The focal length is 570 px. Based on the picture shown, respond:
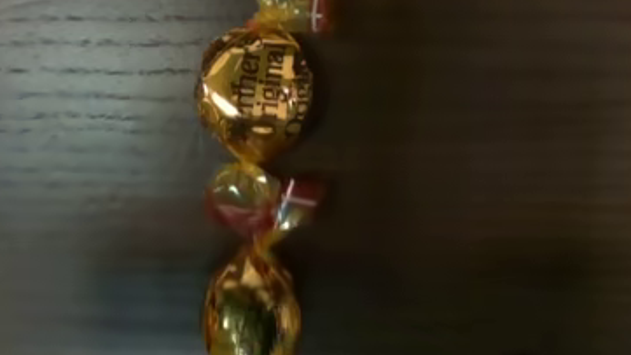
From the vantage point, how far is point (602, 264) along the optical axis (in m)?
0.132

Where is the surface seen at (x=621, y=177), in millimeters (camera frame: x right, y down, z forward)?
(64, 0, 129)

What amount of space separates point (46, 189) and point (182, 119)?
0.034 metres

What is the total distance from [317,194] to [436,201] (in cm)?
2.8

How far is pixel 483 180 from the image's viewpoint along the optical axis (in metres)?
0.127

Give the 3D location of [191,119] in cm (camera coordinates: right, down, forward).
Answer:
(-2.6, -1.2, 11.9)

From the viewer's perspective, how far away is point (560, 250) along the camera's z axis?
131 millimetres

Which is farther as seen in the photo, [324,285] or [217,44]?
[324,285]

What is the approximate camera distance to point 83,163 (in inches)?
4.67

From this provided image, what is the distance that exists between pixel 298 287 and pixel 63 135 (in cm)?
6.1

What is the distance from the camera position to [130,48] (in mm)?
116

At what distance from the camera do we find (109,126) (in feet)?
0.387

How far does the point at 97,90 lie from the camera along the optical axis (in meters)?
0.116

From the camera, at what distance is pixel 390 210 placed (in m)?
0.126

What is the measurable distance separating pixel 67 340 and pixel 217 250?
4.1cm

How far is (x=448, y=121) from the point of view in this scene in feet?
0.406

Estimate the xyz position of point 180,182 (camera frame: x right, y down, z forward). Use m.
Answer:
(-0.029, 0.001, 0.121)

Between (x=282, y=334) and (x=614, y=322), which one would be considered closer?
(x=282, y=334)

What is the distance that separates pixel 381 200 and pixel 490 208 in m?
0.023
